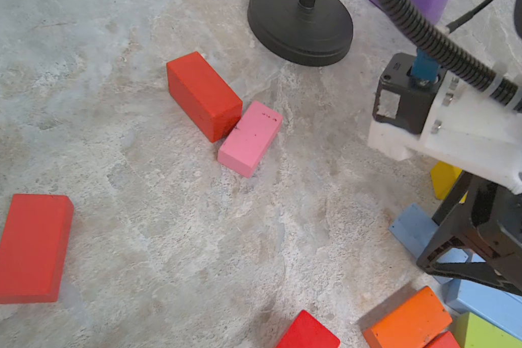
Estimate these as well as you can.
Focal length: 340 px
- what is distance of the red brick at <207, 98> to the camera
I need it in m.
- 0.25 meters
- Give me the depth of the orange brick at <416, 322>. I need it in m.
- 0.23 meters
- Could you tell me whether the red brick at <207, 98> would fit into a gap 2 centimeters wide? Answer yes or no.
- No
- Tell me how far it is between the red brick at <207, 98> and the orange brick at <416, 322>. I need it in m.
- 0.21 meters
